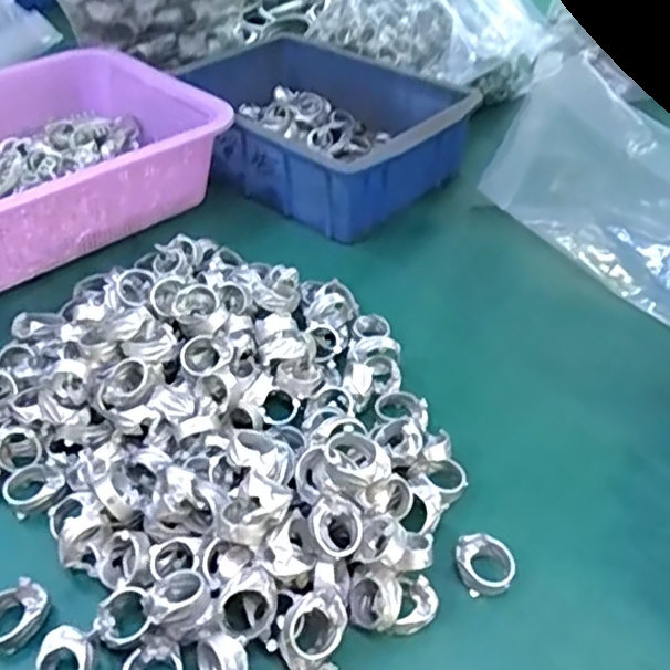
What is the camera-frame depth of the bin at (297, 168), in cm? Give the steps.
Edges: (177, 73), (462, 159)
Physical size across the view ~ 26.7 cm
Size in pixels = sqrt((462 - 177)**2 + (159 - 73)**2) = 298 px
Focal length ~ 700 px
Distance from the camera = focal length * physical size / size in pixels = 700 * 26.7 / 298 = 62.7 cm
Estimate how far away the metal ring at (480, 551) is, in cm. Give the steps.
Edges: (485, 533), (485, 596)
Physical size across the view ~ 3.0 cm
Size in pixels = 596 - 533 = 63 px
Distance from the camera = focal length * physical size / size in pixels = 700 * 3.0 / 63 = 33.3 cm
